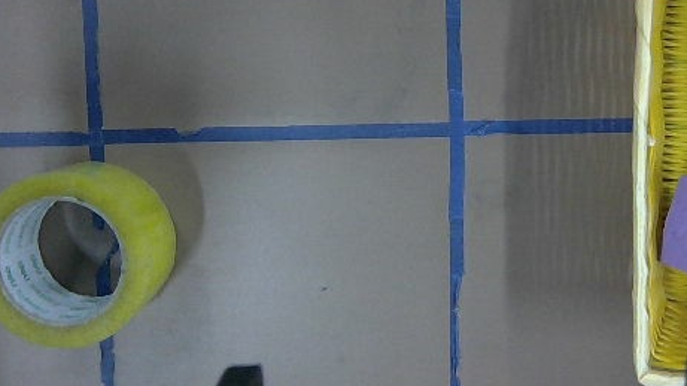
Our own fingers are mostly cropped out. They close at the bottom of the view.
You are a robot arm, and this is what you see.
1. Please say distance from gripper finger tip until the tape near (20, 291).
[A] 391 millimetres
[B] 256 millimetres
A
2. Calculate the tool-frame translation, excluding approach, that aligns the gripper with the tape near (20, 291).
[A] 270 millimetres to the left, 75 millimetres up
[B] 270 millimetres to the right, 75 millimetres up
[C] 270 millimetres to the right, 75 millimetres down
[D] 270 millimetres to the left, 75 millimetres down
D
